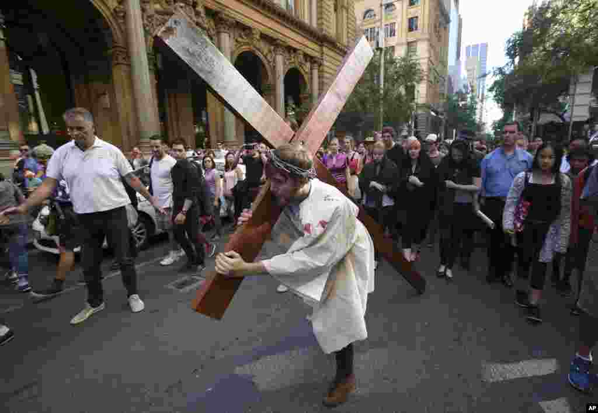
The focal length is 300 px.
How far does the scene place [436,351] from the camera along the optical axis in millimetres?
2582

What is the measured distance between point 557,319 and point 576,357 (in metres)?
1.01

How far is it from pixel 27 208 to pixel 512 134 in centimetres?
535

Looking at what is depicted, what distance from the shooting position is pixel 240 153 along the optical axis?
6.47 meters

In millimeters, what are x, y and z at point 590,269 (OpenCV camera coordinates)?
(2070, 444, 2125)

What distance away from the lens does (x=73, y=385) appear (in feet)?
7.57

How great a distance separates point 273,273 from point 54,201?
3980mm

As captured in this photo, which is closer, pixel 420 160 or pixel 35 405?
pixel 35 405

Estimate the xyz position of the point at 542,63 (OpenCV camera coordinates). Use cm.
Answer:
(1110, -648, 1362)

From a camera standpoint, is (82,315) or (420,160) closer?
(82,315)

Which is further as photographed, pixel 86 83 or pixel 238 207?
pixel 86 83

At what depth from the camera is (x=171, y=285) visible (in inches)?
157

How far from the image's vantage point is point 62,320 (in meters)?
3.21

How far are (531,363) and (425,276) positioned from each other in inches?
67.7

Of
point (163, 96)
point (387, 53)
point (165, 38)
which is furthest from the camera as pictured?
point (387, 53)

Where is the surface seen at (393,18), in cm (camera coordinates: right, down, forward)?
(1582, -3154, 5022)

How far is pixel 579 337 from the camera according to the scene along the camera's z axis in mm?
2254

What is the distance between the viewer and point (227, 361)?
8.25ft

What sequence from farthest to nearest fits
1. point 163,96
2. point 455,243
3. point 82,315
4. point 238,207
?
point 163,96
point 238,207
point 455,243
point 82,315

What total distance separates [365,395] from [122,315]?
8.79 feet

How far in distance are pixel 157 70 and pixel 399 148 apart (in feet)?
44.5

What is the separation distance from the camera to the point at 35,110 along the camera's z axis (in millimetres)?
11977

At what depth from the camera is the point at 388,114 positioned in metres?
19.3
